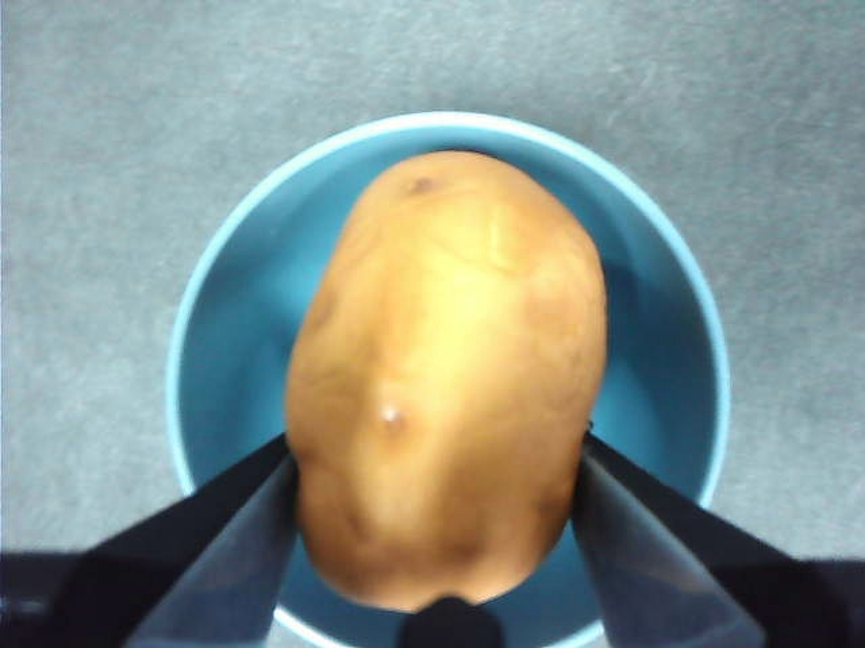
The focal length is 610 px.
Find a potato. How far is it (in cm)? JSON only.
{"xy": [446, 378], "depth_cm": 9.1}
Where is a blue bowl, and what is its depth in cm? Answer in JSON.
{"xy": [230, 311], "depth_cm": 14.8}
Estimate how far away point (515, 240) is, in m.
0.10
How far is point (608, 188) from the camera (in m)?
0.14
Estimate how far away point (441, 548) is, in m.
0.09
